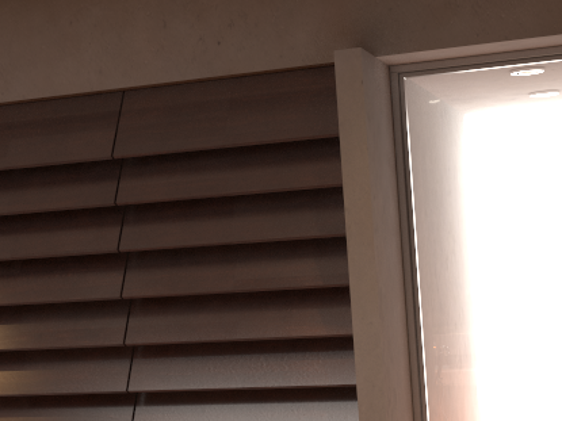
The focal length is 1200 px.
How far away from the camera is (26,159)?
16.3 feet

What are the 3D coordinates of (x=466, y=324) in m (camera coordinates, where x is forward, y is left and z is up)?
(4.77, -0.73, -0.45)

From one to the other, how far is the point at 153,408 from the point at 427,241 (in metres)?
1.29

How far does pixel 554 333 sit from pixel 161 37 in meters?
1.95

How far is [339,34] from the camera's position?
4649mm

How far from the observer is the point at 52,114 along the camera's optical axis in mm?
5048

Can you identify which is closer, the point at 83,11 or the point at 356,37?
the point at 356,37

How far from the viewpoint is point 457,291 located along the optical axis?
15.7 ft

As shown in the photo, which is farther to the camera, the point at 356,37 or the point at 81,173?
the point at 81,173

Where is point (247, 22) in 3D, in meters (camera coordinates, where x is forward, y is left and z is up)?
(4.76, 0.14, 0.74)

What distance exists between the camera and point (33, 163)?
16.2ft

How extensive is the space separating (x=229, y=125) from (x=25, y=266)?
1.09 m

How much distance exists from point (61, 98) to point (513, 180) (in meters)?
1.90

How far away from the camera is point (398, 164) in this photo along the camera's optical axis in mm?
4829

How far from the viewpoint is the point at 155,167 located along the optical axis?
486cm

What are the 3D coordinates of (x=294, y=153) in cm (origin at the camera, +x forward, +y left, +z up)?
(469, -5, 22)

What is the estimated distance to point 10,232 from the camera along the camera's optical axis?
5.03 meters

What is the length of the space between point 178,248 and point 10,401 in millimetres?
1003

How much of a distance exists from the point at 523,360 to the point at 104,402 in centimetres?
169

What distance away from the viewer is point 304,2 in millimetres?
4692
